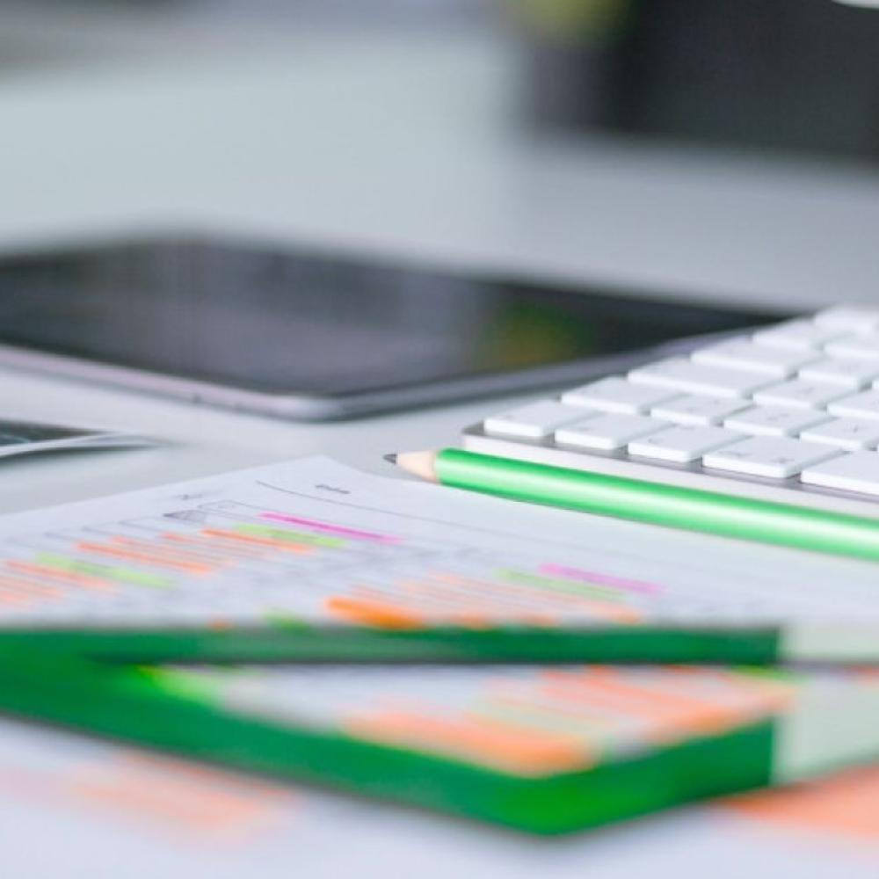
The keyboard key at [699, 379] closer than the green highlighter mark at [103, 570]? no
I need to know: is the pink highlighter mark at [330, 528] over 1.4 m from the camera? no
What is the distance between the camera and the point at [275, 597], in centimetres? 53.4 cm
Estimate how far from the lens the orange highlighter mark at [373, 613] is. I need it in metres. 0.526 m
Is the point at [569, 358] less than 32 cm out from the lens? no
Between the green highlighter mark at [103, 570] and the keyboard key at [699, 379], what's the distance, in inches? 7.6 in
